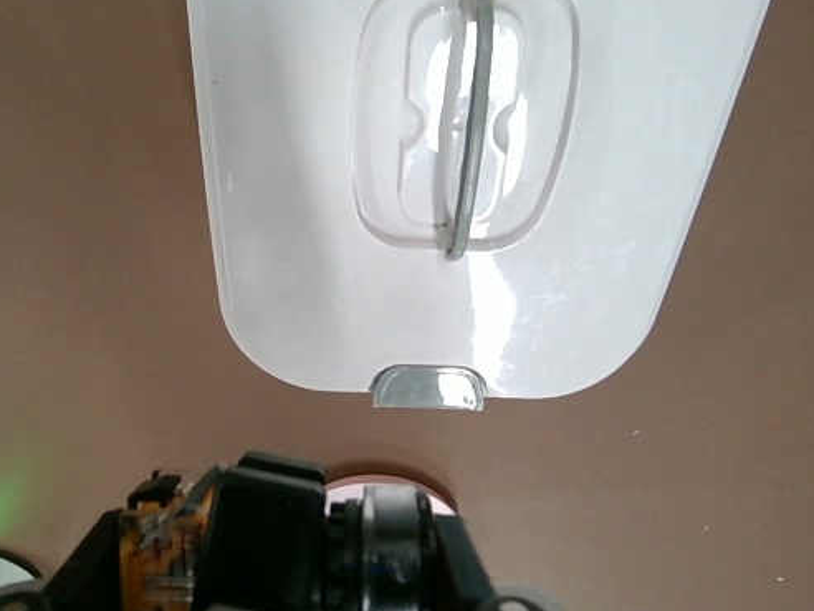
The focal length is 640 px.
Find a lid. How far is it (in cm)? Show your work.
Location: (462, 113)
Edge pixels: (204, 161), (712, 161)
Apparent size = 712 - 204 = 508 px
True size ≈ 23.5 cm
Distance = focal length · true size / apparent size = 640 · 23.5 / 508 = 29.6 cm
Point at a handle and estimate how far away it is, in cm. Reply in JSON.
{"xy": [485, 0], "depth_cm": 25.5}
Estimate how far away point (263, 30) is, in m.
0.269
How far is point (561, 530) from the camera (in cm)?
66.9
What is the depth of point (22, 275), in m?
0.526
